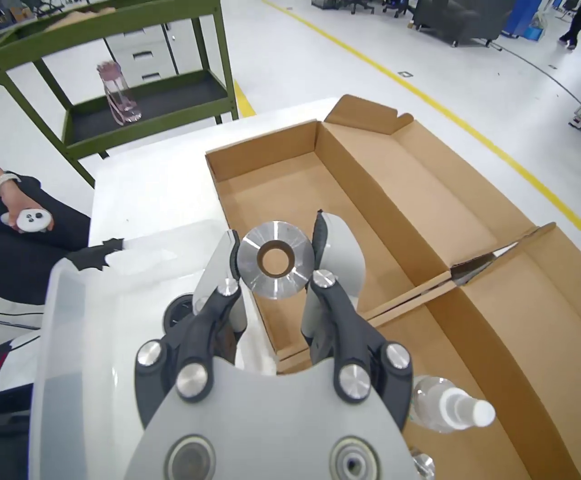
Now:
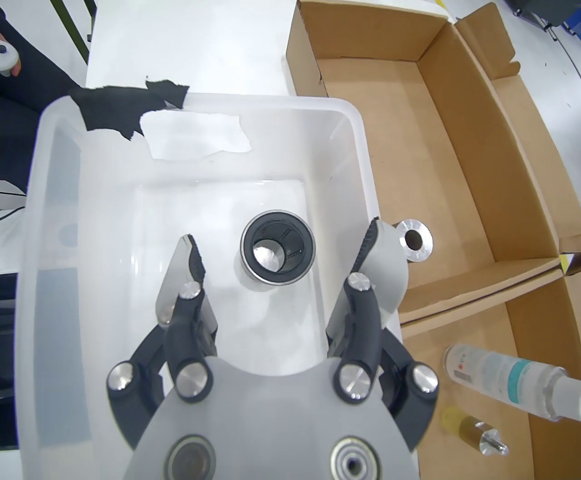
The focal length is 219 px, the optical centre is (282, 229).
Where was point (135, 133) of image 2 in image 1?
[104, 266]
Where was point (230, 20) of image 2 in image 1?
[181, 168]
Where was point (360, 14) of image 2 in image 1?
[251, 144]
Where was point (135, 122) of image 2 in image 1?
[102, 261]
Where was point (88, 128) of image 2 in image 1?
[79, 270]
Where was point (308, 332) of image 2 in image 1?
hidden
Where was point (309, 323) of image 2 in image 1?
hidden
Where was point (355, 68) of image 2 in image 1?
[266, 172]
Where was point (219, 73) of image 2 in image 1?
[173, 206]
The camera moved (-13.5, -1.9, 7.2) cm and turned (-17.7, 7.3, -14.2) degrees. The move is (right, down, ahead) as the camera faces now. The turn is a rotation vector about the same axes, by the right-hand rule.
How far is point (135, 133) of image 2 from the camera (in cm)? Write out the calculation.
Same point in image 1: (104, 266)
Lens distortion: small
With the camera's turn undone = (104, 266) rotated by (17.7, -7.3, 14.2) degrees = (50, 143)
Shift in x = 50 - 135 = -85 px
Pixels from centre = 50 - 282 = -232 px
Depth = (focal length * move right - pixels from centre * move ahead) / shift = (219 * (-13.5) - (-232) * 7.2) / (-85) = (-2956.5 - (-1670.4)) / (-85) = -1286.1 / (-85) = 15.1 cm
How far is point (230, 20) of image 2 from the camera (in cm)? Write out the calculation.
Same point in image 1: (181, 168)
Lens distortion: too large to triangulate
Depth ~ 27.8 cm
